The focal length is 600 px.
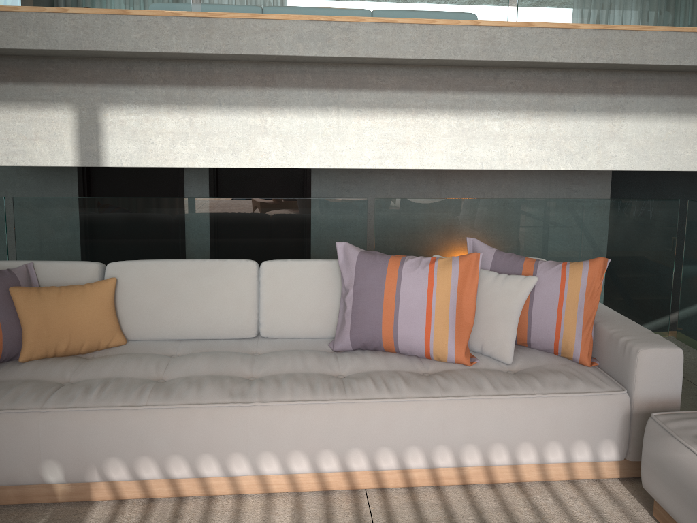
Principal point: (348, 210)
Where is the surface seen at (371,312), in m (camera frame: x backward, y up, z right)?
(-2.72, -0.46, 0.10)

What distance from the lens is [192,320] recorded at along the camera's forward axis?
9.48ft

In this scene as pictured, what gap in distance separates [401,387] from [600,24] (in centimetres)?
211

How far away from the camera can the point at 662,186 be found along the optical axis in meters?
7.67

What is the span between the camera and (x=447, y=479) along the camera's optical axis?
238 cm

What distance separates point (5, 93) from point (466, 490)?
2943mm

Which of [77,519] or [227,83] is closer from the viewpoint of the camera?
[77,519]

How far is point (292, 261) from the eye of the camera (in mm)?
3015

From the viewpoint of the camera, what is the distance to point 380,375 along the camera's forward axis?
249 centimetres

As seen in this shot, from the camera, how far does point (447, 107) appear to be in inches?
133

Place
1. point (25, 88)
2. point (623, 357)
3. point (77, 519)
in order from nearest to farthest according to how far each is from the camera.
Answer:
point (77, 519) < point (623, 357) < point (25, 88)

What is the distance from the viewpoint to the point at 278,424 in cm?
225

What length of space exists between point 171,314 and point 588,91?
2574 mm

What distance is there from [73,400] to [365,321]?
1.22 m

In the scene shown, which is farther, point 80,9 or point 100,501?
point 80,9

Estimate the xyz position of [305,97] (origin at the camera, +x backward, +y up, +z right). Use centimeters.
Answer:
(-329, 62, -24)

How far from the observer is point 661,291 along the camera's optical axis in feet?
13.8

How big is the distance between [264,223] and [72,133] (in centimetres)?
125

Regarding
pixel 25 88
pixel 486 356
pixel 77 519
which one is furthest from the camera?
pixel 25 88

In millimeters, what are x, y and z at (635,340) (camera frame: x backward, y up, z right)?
(-2440, -526, 1164)

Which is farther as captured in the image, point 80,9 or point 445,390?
point 80,9

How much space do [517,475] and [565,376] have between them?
1.46 ft

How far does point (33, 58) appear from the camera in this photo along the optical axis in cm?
314
